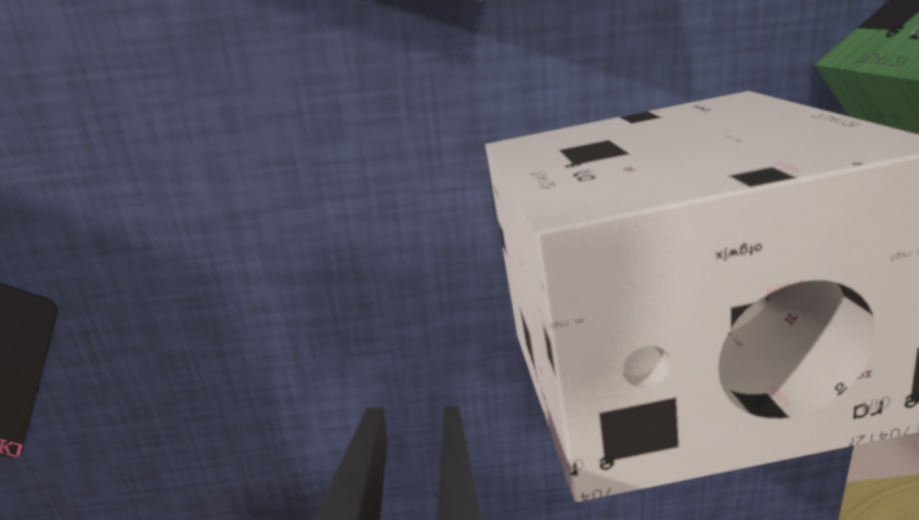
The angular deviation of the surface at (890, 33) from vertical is 0°.
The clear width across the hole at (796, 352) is 2.8 centimeters.
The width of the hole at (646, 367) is 0.8 centimeters.
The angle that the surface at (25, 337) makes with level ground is 0°.
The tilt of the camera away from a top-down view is 23°.
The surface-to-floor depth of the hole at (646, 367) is 0.4 centimeters.
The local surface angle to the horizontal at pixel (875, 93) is 90°.
